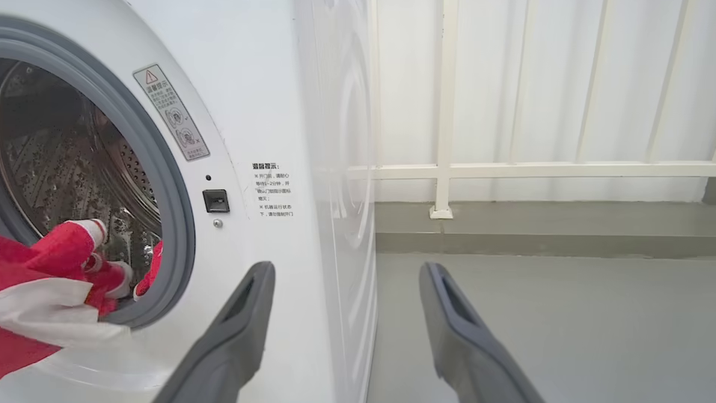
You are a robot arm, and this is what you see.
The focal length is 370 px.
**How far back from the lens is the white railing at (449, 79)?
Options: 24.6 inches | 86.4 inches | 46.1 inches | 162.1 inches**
46.1 inches

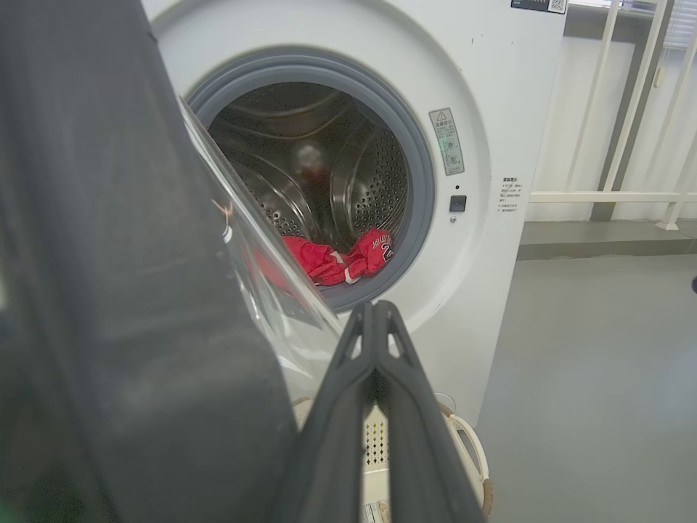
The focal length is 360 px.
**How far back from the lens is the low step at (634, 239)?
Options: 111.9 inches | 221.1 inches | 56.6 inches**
56.6 inches

